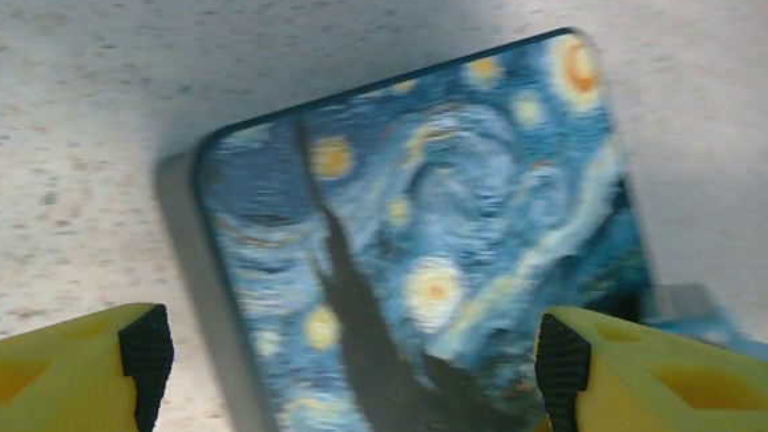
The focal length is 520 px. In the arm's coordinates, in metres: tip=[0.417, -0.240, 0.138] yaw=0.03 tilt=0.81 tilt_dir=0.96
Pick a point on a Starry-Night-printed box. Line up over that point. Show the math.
Starry-Night-printed box: pixel (423, 249)
Spot straight below the gripper: (253, 298)
Offset right in the image: about 0.054 m
Offset up in the image: about 0.010 m
Image right, in the arm's axes = (cos(yaw), sin(yaw)) = (cos(0.03), sin(0.03)) = (1.000, 0.030)
Image up, in the arm's axes = (-sin(yaw), cos(yaw)) = (-0.030, 1.000)
Move = offset right * image right + offset up * image up = 0.054 * (1.000, 0.030) + 0.010 * (-0.030, 1.000) = (0.054, 0.012) m
Target = tip + move = (0.417, -0.240) + (0.054, 0.012) = (0.471, -0.228) m
Distance to move = sqrt(0.054^2 + 0.012^2) = 0.055 m
Already lined up (within 0.02 m)? 0.055 >= 0.02, so no
